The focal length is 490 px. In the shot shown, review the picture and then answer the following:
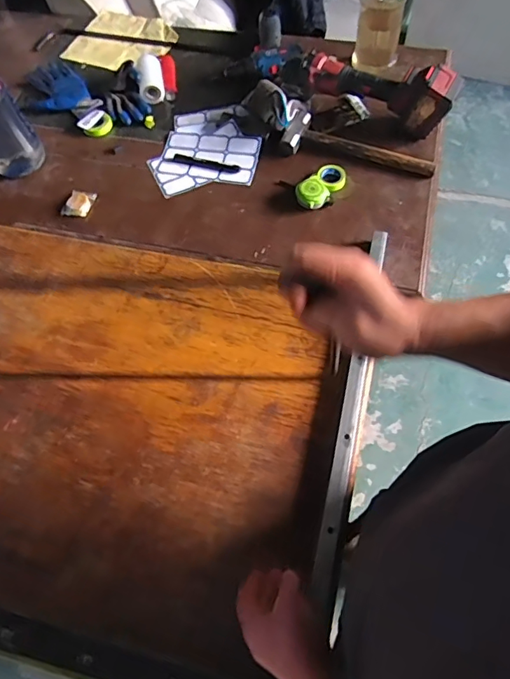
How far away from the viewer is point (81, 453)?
77.3cm

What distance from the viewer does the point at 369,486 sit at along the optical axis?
4.682ft

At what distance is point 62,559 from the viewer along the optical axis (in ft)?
2.33

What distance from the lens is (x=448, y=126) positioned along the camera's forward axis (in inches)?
77.84

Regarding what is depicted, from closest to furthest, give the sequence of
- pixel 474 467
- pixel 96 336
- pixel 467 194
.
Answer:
pixel 474 467 < pixel 96 336 < pixel 467 194

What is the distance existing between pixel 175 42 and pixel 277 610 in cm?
126.2

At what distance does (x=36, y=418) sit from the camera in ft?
2.65

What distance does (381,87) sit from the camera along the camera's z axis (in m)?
0.98

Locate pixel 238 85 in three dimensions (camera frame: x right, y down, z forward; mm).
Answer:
(-39, -589, 1114)

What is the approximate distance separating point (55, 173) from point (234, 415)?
2.170 ft

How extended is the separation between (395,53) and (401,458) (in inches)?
42.34

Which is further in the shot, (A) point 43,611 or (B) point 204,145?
(B) point 204,145

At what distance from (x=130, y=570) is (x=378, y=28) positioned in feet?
3.64

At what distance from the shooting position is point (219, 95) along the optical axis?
111.9 centimetres

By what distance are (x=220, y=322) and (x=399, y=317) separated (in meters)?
0.46

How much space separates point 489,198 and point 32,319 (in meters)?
1.66

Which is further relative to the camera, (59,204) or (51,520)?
(59,204)

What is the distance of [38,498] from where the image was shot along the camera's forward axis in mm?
747

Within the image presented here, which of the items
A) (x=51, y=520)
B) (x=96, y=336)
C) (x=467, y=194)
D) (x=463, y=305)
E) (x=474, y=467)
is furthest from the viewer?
(x=467, y=194)

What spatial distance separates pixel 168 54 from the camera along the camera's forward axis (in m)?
1.16

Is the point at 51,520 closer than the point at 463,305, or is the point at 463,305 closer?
the point at 463,305

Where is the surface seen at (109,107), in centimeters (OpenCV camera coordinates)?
(-32.8, -52.7, 110.3)

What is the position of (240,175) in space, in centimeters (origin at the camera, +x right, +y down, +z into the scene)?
(-3.0, -33.7, 99.5)
